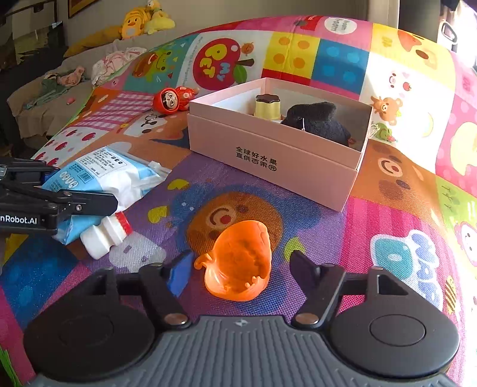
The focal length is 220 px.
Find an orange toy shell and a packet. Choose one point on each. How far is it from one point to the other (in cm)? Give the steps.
Orange toy shell: pixel (238, 262), depth ≈ 12.7 cm
Packet: pixel (98, 173), depth ≈ 15.6 cm
Offset across the image ≈ 13.0 cm
Depth offset = 15.6 - 12.7 = 2.9 cm
Total distance = sqrt(offset across the image^2 + depth offset^2) = sqrt(13.0^2 + 2.9^2) = 13.3 cm
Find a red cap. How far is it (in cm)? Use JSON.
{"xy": [123, 223], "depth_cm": 16.5}
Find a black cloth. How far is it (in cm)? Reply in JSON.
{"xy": [319, 122], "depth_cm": 20.0}
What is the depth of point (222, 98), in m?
0.281
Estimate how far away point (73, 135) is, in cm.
34.6
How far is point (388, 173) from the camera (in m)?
0.261
